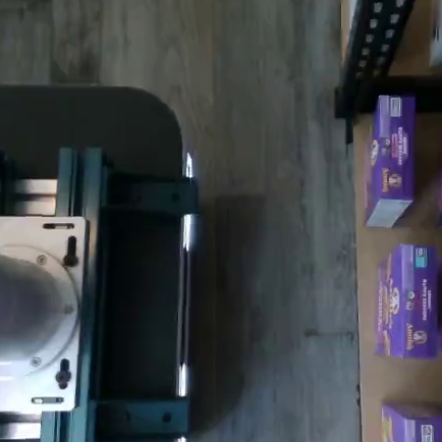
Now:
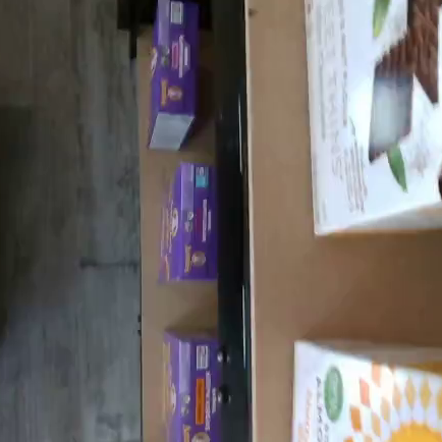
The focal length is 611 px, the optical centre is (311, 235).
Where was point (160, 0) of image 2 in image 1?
[381, 97]
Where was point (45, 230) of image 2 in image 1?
[275, 303]
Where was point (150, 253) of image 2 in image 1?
[367, 325]
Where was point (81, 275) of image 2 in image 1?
[305, 344]
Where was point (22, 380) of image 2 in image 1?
[256, 440]
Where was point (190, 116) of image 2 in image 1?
[408, 200]
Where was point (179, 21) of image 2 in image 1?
[398, 114]
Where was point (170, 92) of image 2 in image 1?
[391, 179]
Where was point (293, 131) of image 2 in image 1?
out of view
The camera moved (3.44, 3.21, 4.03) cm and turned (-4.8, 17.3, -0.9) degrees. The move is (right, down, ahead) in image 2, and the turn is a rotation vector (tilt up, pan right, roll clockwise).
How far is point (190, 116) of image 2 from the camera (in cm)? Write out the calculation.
Same point in image 1: (408, 200)
Lens distortion: small
Without the rotation = (408, 200) rotated by (4.8, -17.3, 0.9) degrees = (223, 148)
Disparity in x = 223 − 190 = 33 px
Pixels from centre = 223 − 311 = -88 px
Depth = (focal length × move right − pixels from centre × move ahead) / disparity = (611 × 3.44 − (-88) × 4.03) / 33 = (2101.84 − (-354.64)) / 33 = 2456.48 / 33 = 74.4 cm
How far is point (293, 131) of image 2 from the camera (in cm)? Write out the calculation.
Same point in image 1: out of view, so can't triangulate
Depth by eye ≈ 28.6 cm
